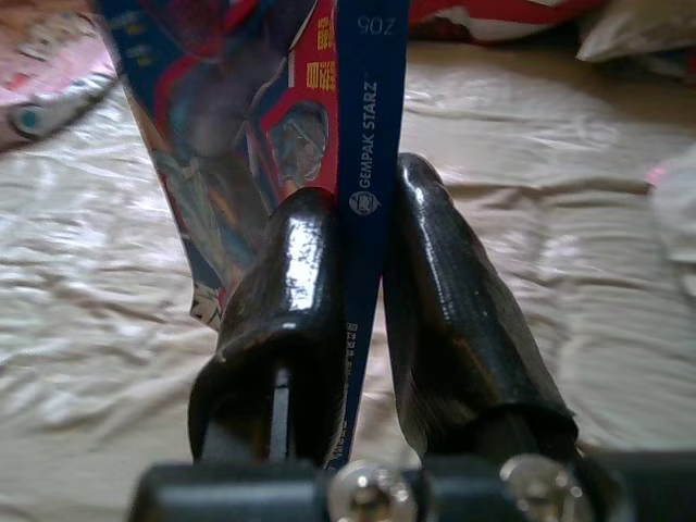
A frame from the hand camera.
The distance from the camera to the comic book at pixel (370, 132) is 7 centimetres.
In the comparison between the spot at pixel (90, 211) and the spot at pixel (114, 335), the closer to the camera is the spot at pixel (114, 335).
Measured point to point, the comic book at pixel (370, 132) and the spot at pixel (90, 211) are 67 centimetres apart.
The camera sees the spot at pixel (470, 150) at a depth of 69 centimetres.
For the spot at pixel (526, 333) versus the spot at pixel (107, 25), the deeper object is the spot at pixel (107, 25).
